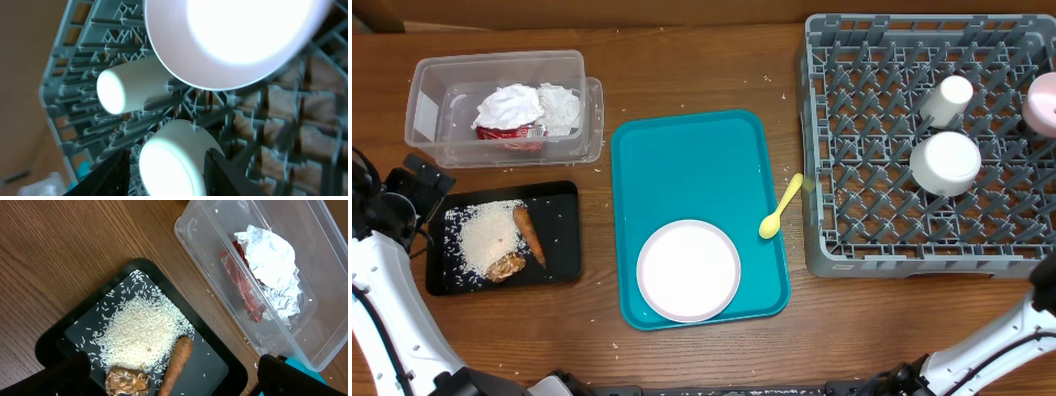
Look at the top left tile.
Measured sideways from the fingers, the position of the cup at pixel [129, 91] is 4.3 centimeters to the left.
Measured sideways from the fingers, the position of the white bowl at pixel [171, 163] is 0.5 centimeters to the right.
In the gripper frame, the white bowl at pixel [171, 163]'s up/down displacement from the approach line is 10.4 centimeters down.
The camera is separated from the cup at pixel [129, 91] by 23.8 centimeters.
